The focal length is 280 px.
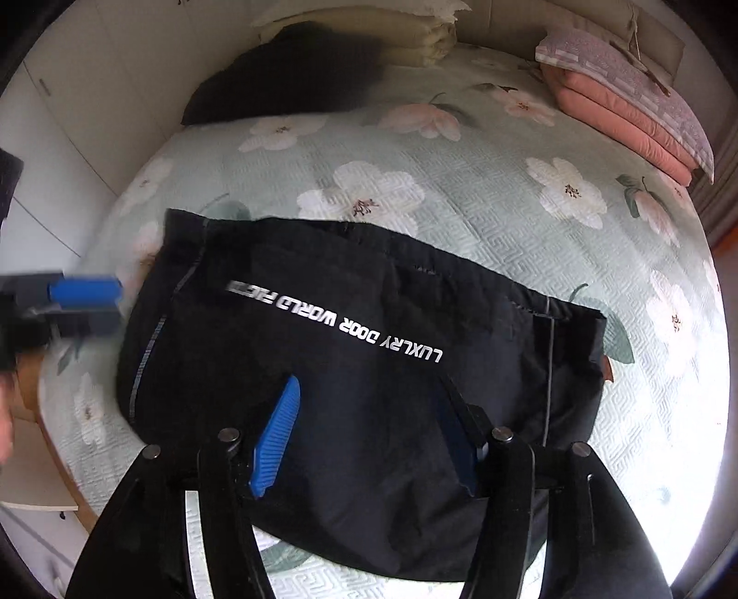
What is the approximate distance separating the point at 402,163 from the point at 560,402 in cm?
42.3

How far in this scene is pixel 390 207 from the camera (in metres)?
0.397

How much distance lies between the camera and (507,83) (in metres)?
0.641

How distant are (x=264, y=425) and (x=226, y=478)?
2.7cm

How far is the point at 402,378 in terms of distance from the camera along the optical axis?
232mm

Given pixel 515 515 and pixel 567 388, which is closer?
pixel 515 515

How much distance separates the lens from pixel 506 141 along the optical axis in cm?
47.2

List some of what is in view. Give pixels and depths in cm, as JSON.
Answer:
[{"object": "bed", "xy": [530, 230], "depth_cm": 37.0}]

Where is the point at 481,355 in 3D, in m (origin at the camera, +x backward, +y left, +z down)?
(-0.233, -0.100, 0.044)

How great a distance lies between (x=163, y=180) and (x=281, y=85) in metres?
0.383

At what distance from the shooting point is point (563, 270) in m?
0.341

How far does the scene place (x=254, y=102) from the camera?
55.3cm

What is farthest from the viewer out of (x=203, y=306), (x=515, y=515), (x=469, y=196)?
(x=469, y=196)

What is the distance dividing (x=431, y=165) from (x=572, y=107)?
627 millimetres

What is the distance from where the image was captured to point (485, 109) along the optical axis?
1.747 ft

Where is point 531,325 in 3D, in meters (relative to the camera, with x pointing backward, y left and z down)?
(-0.246, -0.161, 0.019)

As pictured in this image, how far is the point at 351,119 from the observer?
1.694ft

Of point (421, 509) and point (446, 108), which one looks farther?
point (446, 108)
